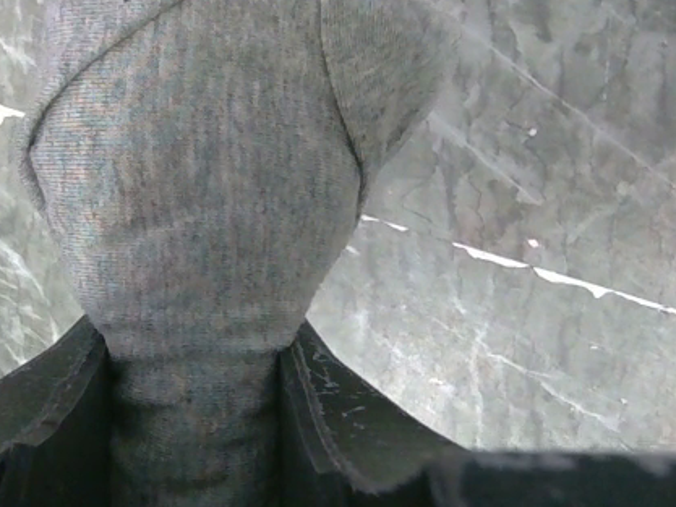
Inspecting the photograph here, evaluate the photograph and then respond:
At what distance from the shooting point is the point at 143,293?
102 mm

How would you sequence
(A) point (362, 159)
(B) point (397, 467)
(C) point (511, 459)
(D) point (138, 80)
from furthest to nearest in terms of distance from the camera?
(A) point (362, 159)
(D) point (138, 80)
(B) point (397, 467)
(C) point (511, 459)

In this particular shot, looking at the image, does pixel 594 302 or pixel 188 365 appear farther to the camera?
pixel 594 302

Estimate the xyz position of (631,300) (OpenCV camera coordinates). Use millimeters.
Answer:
(92, 15, 239)

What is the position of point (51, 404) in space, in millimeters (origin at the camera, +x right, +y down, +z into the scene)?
(-35, 19, 82)

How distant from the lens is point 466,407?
25.7 centimetres

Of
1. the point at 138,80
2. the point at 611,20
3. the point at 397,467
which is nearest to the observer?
the point at 397,467

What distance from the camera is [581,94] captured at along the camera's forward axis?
0.23 meters

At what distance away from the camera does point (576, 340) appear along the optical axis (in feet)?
0.80

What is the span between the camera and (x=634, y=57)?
0.23m

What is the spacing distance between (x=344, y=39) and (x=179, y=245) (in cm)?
3.8

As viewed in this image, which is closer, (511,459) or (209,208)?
(511,459)

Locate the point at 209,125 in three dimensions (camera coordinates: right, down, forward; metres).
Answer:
(-0.018, -0.018, 0.096)

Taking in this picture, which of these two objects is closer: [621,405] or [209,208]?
[209,208]

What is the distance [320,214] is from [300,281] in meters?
0.01

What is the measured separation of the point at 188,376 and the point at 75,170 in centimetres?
3.6

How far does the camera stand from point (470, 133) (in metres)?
0.24

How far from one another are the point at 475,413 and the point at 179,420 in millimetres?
169

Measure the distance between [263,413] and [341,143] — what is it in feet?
0.14

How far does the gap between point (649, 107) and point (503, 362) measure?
9.4cm

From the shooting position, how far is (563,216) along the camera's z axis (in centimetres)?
23.9

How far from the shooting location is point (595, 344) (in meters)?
0.24

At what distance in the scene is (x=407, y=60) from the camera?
0.11 metres
